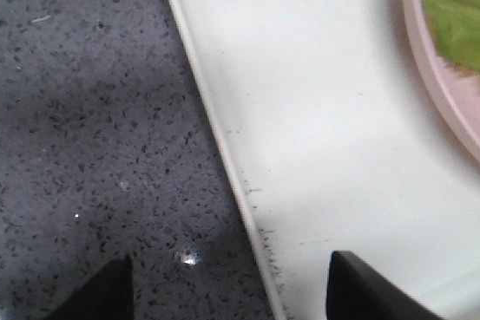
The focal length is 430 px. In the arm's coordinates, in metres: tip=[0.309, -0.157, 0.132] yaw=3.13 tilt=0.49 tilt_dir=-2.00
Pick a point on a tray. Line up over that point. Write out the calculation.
Tray: pixel (333, 116)
Spot straight below the gripper: (198, 260)
Gap right in the image ≈ 0.057 m
Gap up in the image ≈ 0.060 m
Image right, in the arm's axes = (cos(yaw), sin(yaw)) = (cos(3.13), sin(3.13)) = (-1.000, 0.012)
Image up, in the arm's axes = (-sin(yaw), cos(yaw)) = (-0.012, -1.000)
Move = gap right * image right + gap up * image up = 0.057 * (-1.000, 0.012) + 0.060 * (-0.012, -1.000) = (-0.058, -0.059) m
Target = tip + move = (0.309, -0.157) + (-0.058, -0.059) = (0.251, -0.216) m
Length of the move = sqrt((-0.058)^2 + (-0.059)^2) = 0.083 m
Lined up to begin with (within 0.02 m)? 0.083 >= 0.02, so no
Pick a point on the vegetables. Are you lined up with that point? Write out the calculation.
Vegetables: pixel (472, 30)
Spot straight below the gripper: (198, 260)
Gap right in the image ≈ 0.117 m
Gap up in the image ≈ 0.097 m
Image right, in the arm's axes = (cos(yaw), sin(yaw)) = (cos(3.13), sin(3.13)) = (-1.000, 0.012)
Image up, in the arm's axes = (-sin(yaw), cos(yaw)) = (-0.012, -1.000)
Move = gap right * image right + gap up * image up = 0.117 * (-1.000, 0.012) + 0.097 * (-0.012, -1.000) = (-0.118, -0.096) m
Target = tip + move = (0.309, -0.157) + (-0.118, -0.096) = (0.191, -0.253) m
Length of the move = sqrt((-0.118)^2 + (-0.096)^2) = 0.152 m
Lined up (within 0.02 m)? 0.152 >= 0.02, so no
